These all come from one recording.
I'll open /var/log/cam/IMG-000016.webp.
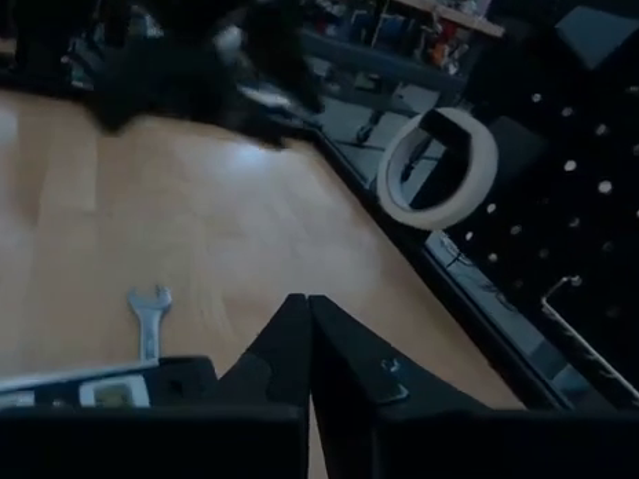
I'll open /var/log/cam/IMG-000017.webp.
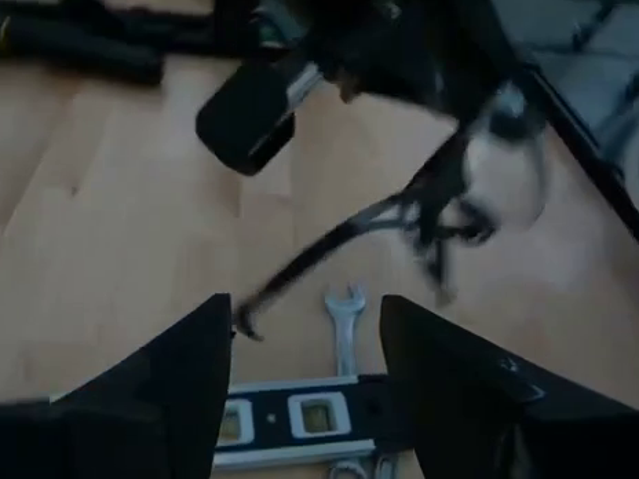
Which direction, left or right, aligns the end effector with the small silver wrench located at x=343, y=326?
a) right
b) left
a
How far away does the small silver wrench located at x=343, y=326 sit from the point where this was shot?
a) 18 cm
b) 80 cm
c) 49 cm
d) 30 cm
d
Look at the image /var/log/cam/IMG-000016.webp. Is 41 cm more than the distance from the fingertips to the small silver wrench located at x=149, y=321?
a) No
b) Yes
b
